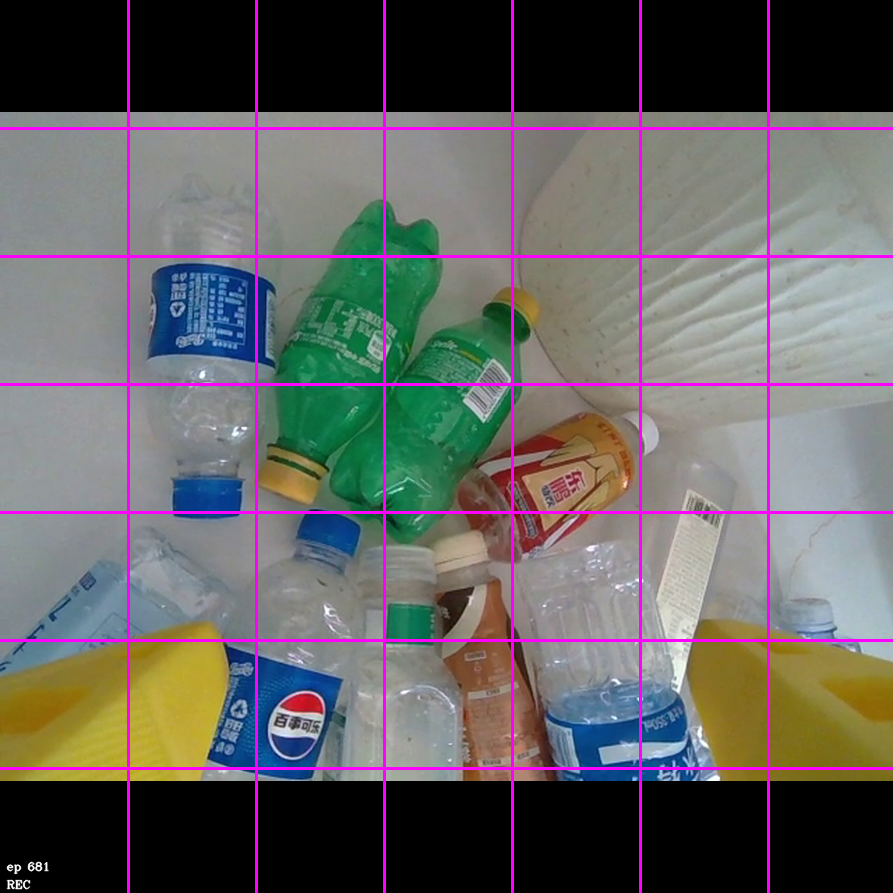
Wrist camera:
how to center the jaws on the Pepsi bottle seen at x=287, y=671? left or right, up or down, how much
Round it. left: 3 in, then down: 4 in
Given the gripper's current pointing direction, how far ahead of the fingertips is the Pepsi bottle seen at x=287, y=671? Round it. 4 in
